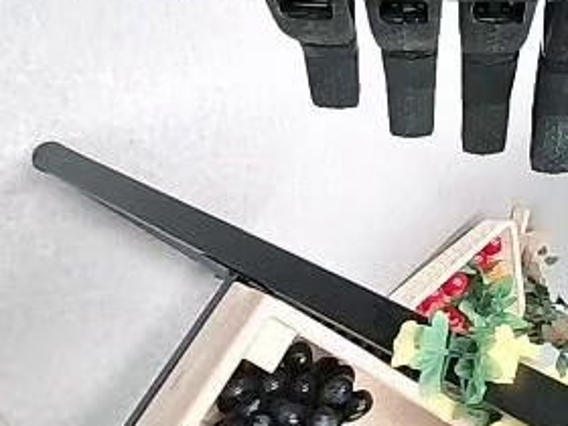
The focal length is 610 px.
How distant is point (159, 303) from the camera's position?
2.751 ft

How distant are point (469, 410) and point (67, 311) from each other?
1.733ft

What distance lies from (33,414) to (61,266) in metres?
0.172

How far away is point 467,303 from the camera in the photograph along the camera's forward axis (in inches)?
48.40

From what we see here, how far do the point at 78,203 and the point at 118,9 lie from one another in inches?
8.22

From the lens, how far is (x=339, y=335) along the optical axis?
413 mm

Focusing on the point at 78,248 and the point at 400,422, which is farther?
the point at 78,248

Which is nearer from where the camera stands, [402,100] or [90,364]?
[402,100]

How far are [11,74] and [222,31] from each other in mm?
231

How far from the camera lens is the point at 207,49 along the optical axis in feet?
2.515

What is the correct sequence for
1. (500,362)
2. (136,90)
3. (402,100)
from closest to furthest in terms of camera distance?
(402,100) → (500,362) → (136,90)

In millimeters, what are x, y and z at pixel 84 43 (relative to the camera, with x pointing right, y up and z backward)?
(-191, 171, -676)

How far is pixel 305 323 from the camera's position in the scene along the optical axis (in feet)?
1.215

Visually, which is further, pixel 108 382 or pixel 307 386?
pixel 108 382

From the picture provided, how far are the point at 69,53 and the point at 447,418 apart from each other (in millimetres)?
513

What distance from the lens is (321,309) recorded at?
1.328 ft

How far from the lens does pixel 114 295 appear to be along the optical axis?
31.22 inches

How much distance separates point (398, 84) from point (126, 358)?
2.393 ft

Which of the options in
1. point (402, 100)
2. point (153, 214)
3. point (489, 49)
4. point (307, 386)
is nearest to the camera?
point (489, 49)

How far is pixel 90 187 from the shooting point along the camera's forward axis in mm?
612

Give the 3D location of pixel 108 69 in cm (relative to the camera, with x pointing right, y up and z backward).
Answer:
(-17.5, 15.0, -69.8)

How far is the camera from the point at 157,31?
0.718 meters

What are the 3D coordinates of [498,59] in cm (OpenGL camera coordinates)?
(5.0, 3.7, -13.8)
